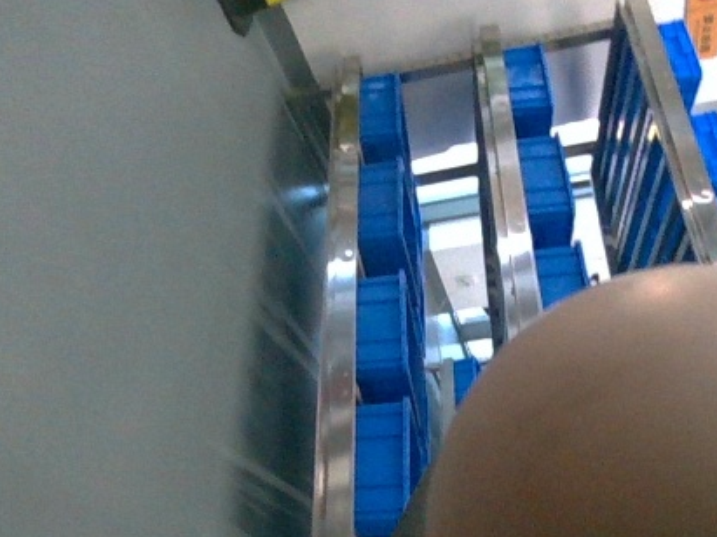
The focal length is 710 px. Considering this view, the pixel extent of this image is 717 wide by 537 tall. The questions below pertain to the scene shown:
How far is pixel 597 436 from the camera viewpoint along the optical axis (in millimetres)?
68

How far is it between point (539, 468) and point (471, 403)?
0.015m

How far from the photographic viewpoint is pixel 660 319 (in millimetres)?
75

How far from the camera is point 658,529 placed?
62mm

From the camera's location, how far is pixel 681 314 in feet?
0.245

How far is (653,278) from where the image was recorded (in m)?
0.082

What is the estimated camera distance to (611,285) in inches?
3.34

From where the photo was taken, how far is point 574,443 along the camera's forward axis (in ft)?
0.226

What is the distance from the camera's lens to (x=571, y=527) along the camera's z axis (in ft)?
0.215

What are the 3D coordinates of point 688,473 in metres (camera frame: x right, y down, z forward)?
(0.032, 0.020, 0.063)

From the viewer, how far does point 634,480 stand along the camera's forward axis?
0.212ft

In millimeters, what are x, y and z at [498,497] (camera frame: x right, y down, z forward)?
(15, 24, 72)

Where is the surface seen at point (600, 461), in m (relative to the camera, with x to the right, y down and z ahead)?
(0.024, 0.019, 0.067)
